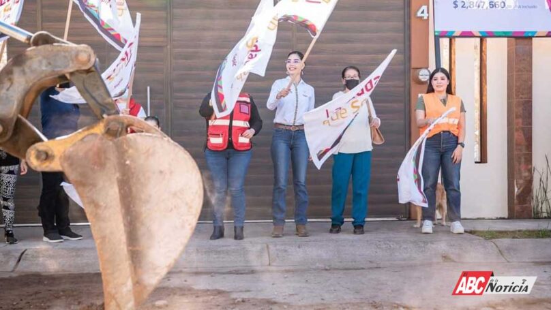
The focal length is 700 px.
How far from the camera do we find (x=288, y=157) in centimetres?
819

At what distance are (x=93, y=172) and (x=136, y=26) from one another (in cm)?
491

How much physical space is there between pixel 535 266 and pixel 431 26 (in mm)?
3900

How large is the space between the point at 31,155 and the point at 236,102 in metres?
4.93

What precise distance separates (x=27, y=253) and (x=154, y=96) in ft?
9.89

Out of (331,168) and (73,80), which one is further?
(331,168)

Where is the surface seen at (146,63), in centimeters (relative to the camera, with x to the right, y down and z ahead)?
(-173, -123, 947)

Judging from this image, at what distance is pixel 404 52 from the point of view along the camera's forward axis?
9.73 m

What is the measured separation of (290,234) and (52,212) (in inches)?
108

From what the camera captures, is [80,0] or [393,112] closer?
[80,0]

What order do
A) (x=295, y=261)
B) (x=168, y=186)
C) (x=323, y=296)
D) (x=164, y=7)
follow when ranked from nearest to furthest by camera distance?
(x=168, y=186)
(x=323, y=296)
(x=295, y=261)
(x=164, y=7)

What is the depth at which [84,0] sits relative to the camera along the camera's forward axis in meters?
7.87

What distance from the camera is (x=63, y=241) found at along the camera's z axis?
7.76 m

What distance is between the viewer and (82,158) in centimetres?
291

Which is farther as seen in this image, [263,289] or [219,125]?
[219,125]

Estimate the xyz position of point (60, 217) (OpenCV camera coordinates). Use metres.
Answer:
(-2.45, 0.71, 8.02)

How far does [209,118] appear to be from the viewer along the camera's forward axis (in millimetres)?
7961

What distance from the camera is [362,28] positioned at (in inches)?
382

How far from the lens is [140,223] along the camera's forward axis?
292 centimetres

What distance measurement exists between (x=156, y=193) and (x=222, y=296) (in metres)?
3.05

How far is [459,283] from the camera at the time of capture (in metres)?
6.12

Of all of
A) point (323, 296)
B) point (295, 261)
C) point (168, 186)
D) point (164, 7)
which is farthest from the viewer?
point (164, 7)

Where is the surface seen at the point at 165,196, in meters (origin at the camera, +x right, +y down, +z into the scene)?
(-0.46, 0.17, 2.94)
